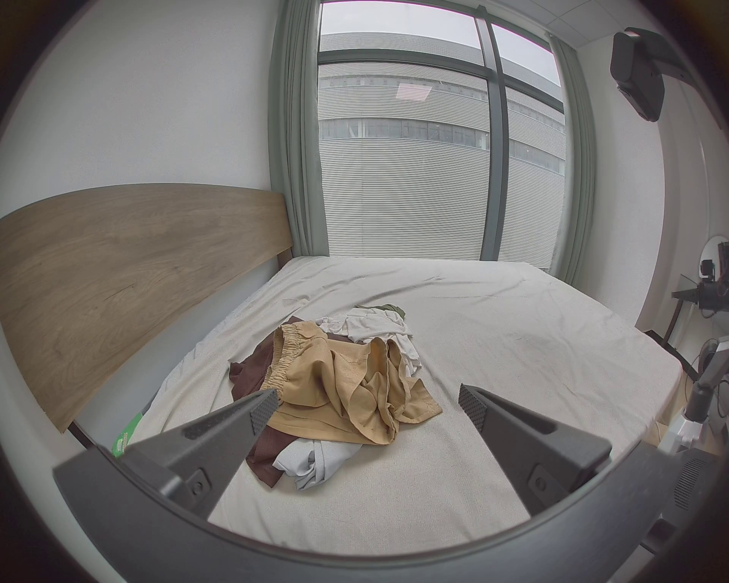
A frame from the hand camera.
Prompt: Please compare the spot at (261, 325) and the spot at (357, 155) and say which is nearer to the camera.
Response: the spot at (261, 325)

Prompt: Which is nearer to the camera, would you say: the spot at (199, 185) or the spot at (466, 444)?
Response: the spot at (466, 444)

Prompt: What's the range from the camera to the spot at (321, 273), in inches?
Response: 41.8 inches

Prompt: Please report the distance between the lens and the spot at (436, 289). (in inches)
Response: 34.5 inches

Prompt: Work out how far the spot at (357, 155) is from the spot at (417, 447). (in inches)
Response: 63.7 inches

